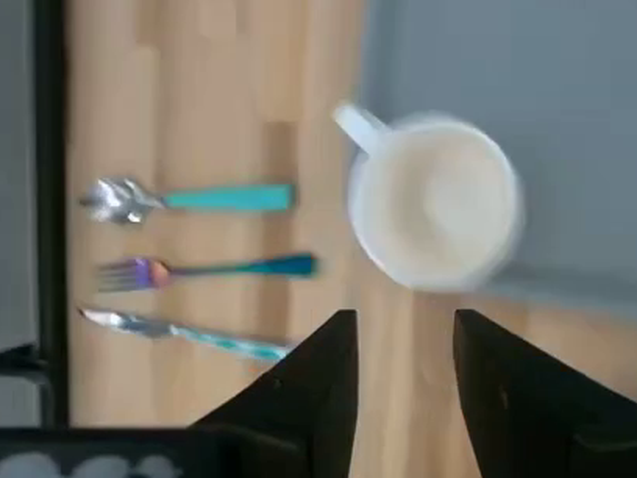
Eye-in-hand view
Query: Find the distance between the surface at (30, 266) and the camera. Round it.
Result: 21 in
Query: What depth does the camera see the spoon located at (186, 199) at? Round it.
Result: 16 in
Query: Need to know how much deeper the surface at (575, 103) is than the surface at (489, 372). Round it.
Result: 9 in
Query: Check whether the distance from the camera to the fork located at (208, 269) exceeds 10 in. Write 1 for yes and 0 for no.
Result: 1
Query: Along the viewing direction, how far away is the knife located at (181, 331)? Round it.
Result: 17 in
